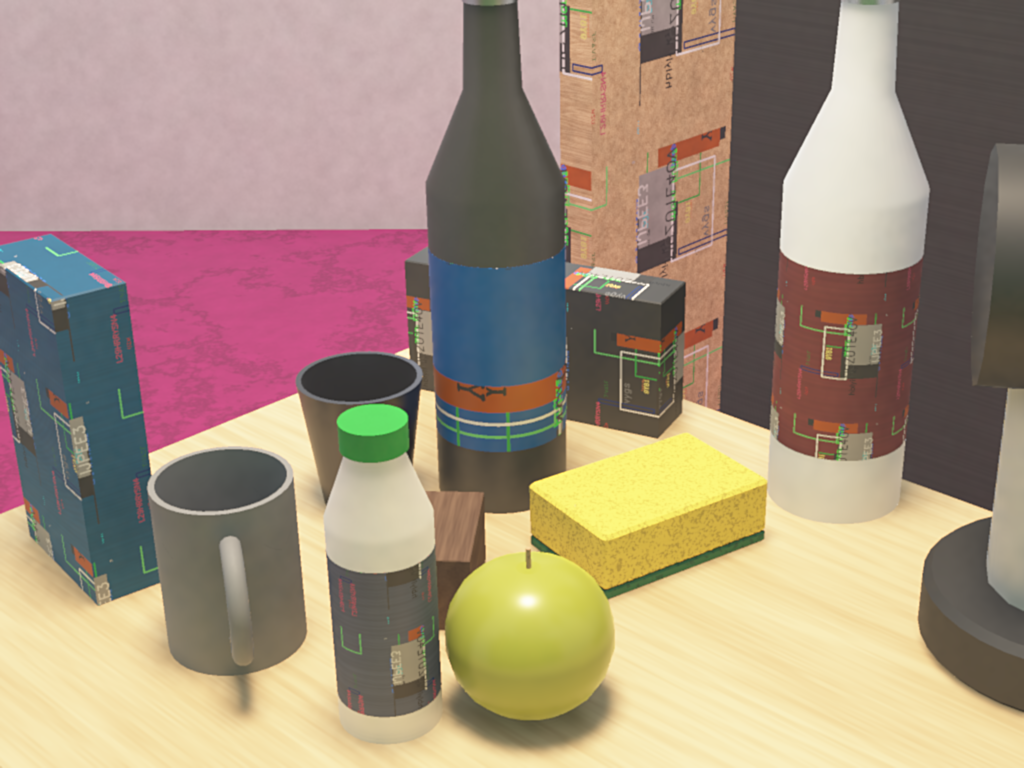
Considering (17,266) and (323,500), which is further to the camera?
(323,500)

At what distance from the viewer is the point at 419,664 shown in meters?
0.697

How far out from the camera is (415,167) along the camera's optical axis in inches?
162.64

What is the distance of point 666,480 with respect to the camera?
0.848 metres

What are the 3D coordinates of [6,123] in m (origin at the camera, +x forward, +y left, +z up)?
(4.125, 1.332, 0.687)

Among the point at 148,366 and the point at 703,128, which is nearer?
the point at 703,128

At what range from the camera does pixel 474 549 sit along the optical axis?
791 mm

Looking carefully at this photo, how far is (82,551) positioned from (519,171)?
0.987 ft

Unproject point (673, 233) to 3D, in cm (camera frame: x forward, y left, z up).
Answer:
(280.8, -29.0, 27.0)

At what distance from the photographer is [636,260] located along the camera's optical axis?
2.752m

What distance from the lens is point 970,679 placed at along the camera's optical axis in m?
0.731

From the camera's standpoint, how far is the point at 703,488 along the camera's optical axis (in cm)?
83.9

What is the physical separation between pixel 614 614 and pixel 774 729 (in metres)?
0.117

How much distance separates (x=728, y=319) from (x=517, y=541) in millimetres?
593

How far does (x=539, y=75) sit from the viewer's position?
4.014 m

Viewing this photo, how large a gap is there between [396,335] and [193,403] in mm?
523

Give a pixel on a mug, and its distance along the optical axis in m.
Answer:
[229, 559], 0.708 m

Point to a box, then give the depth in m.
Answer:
(77, 416), 0.772 m

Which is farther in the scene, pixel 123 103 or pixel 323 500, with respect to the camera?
pixel 123 103
